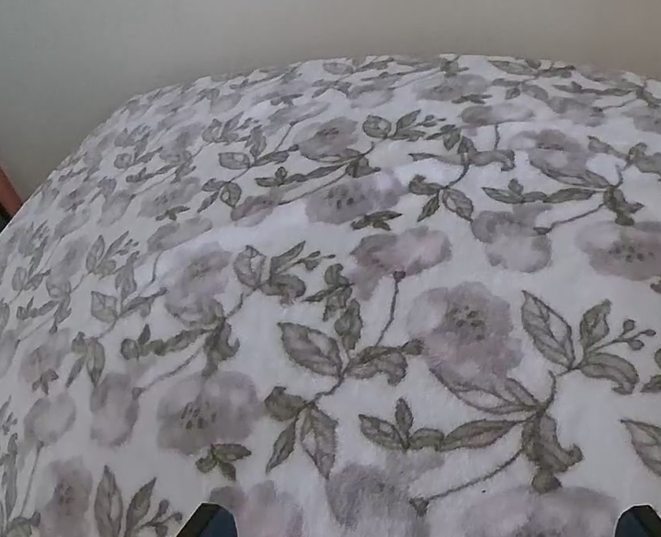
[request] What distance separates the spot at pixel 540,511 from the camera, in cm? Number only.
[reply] 18.4
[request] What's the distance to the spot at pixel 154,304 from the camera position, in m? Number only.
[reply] 0.362
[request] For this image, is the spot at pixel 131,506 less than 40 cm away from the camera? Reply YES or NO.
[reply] YES
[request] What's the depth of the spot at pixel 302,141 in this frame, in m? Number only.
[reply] 0.463
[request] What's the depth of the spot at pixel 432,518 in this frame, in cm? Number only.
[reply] 19.8
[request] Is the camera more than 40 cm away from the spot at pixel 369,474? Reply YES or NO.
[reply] NO
